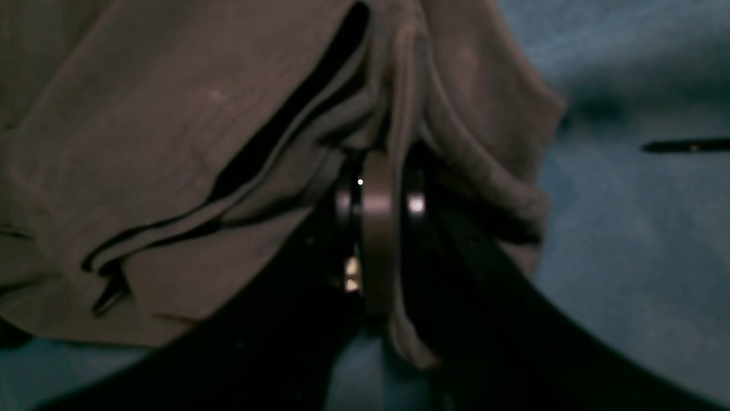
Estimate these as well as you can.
Could you estimate how far point (512, 276) is from the camera?
A) 2 inches B) 3 inches
-> B)
Please estimate how far point (645, 392) lies from point (512, 276).
A) 4 inches B) 1 inch C) 2 inches D) 8 inches
-> B)
What's the range from the camera to point (645, 392)? Measure in inches. A rough figure will do.
-> 2 inches
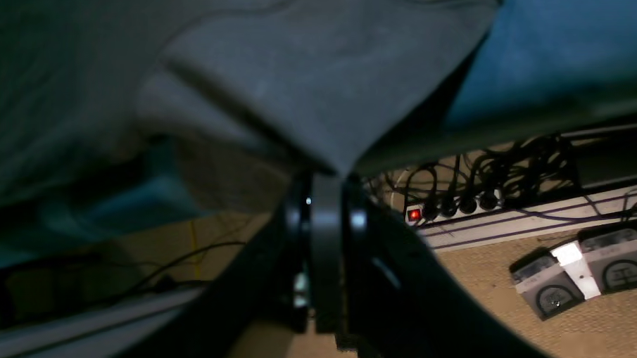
Could you estimate how far point (522, 105) is from the camera?
A) 4 inches B) 6 inches C) 10 inches
-> B)
Please estimate how far point (557, 172) lies from point (114, 208).
A) 16 inches B) 58 inches C) 30 inches D) 8 inches
-> C)
What's the range from the camera to point (516, 208)?
A) 30 inches B) 18 inches
-> A)
